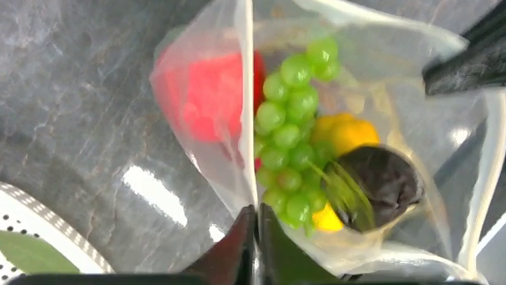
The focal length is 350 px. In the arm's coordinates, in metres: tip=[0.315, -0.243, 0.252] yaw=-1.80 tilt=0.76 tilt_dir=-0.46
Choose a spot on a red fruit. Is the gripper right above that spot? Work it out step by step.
Red fruit: pixel (197, 94)
Spot straight below the gripper: (212, 155)
Gap right in the image: about -0.020 m
Gap up in the image: about 0.055 m
Image right, in the arm's axes = (cos(yaw), sin(yaw)) = (cos(-1.80), sin(-1.80)) = (-0.227, -0.974)
Image up, in the arm's axes = (-sin(yaw), cos(yaw)) = (0.974, -0.227)
Move = gap right * image right + gap up * image up = -0.020 * (-0.227, -0.974) + 0.055 * (0.974, -0.227) = (0.058, 0.007) m
Target = tip + move = (0.315, -0.243) + (0.058, 0.007) = (0.373, -0.236) m
Distance to move = sqrt(0.058^2 + 0.007^2) = 0.058 m
Lined up (within 0.02 m)? 0.058 >= 0.02, so no
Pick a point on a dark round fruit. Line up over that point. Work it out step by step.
Dark round fruit: pixel (390, 181)
Spot straight below the gripper: (212, 155)
Gap right in the image: about 0.091 m
Gap up in the image: about 0.003 m
Image right, in the arm's axes = (cos(yaw), sin(yaw)) = (cos(-1.80), sin(-1.80)) = (-0.227, -0.974)
Image up, in the arm's axes = (-sin(yaw), cos(yaw)) = (0.974, -0.227)
Move = gap right * image right + gap up * image up = 0.091 * (-0.227, -0.974) + 0.003 * (0.974, -0.227) = (-0.018, -0.089) m
Target = tip + move = (0.315, -0.243) + (-0.018, -0.089) = (0.297, -0.332) m
Distance to move = sqrt((-0.018)^2 + (-0.089)^2) = 0.091 m
Lined up already (within 0.02 m)? 0.091 >= 0.02, so no
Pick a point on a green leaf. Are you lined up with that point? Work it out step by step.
Green leaf: pixel (27, 251)
Spot straight below the gripper: (212, 155)
Gap right in the image: about -0.187 m
Gap up in the image: about -0.091 m
Image right, in the arm's axes = (cos(yaw), sin(yaw)) = (cos(-1.80), sin(-1.80)) = (-0.227, -0.974)
Image up, in the arm's axes = (-sin(yaw), cos(yaw)) = (0.974, -0.227)
Move = gap right * image right + gap up * image up = -0.187 * (-0.227, -0.974) + (-0.091) * (0.974, -0.227) = (-0.046, 0.203) m
Target = tip + move = (0.315, -0.243) + (-0.046, 0.203) = (0.269, -0.040) m
Distance to move = sqrt((-0.046)^2 + 0.203^2) = 0.208 m
Lined up (within 0.02 m)? 0.208 >= 0.02, so no
